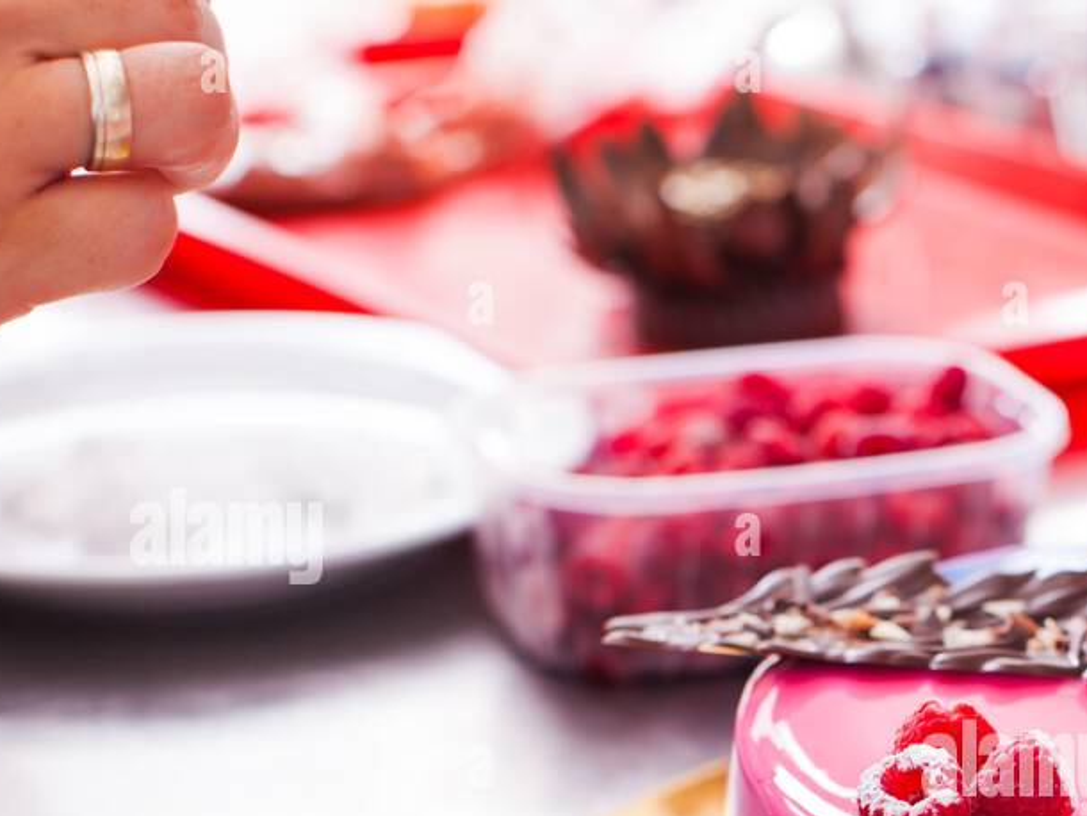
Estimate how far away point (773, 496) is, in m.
0.793
